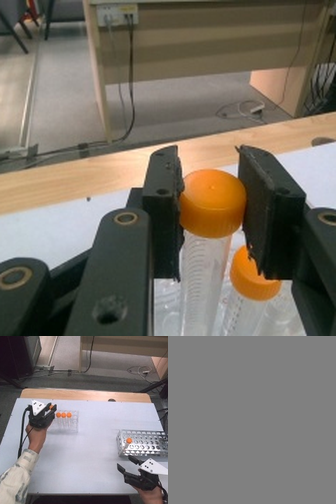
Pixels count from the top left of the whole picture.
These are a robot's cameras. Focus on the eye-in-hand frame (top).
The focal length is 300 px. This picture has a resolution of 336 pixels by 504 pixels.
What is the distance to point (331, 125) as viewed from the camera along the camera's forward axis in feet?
1.598

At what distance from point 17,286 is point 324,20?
1.819 meters

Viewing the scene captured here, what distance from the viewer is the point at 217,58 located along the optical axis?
1.495 meters

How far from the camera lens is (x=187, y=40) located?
140.7 centimetres

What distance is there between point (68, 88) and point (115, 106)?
52.9 cm

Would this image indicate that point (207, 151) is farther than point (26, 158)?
No

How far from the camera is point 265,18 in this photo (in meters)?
1.433

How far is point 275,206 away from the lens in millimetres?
78

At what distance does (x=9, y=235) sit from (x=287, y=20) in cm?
159.2

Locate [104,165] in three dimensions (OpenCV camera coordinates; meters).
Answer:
(-0.083, -0.003, 0.404)

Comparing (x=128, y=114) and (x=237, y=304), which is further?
(x=128, y=114)

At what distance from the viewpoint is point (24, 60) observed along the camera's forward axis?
9.049 ft

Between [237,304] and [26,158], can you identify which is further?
[26,158]

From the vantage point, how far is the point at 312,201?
322 millimetres

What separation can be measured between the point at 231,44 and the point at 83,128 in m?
0.936

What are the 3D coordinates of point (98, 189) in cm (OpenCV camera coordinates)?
(-8.2, 2.6, 36.5)

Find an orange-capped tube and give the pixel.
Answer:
(213, 206)

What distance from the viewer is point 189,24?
1369 mm
